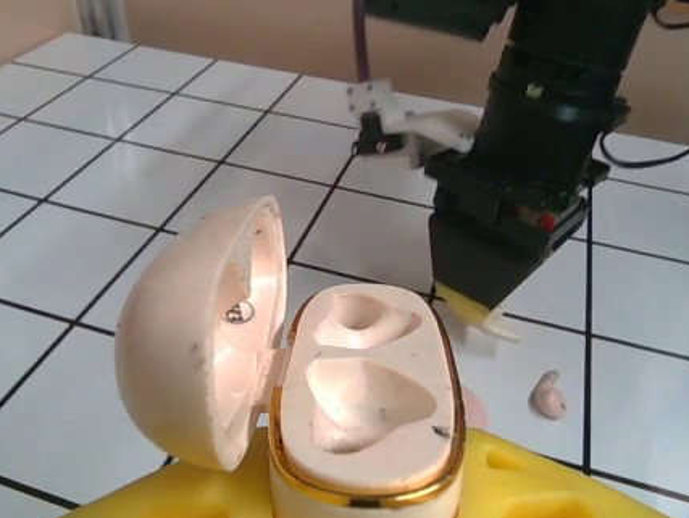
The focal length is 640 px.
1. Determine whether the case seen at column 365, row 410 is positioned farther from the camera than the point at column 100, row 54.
No
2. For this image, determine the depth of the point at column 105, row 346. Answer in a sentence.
The point at column 105, row 346 sits about 37.3 centimeters away.
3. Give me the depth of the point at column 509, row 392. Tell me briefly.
36.2 centimeters, roughly.
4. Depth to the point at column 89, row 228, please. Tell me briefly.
Around 45.8 centimeters.
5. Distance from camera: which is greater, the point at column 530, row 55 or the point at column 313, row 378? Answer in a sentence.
My answer is the point at column 530, row 55.
